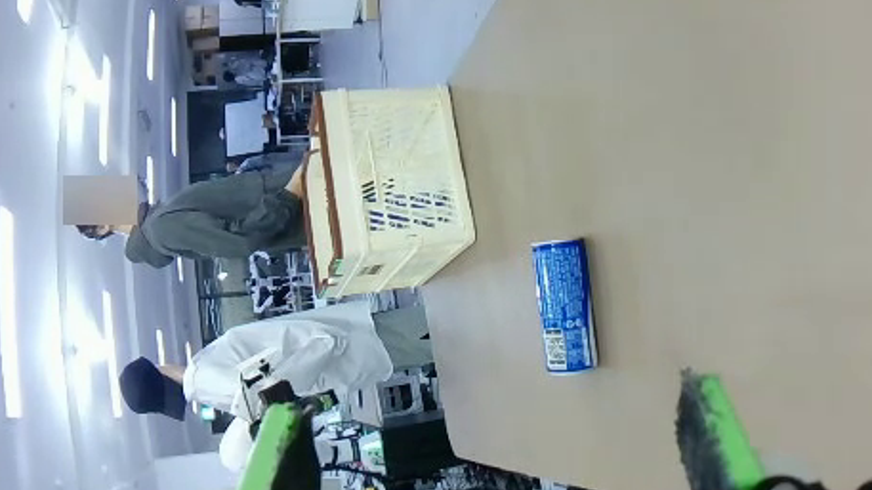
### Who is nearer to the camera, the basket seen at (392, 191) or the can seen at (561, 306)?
Closer: the can

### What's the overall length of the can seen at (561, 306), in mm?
Around 133 mm long.

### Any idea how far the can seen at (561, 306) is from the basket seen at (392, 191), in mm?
approx 386 mm

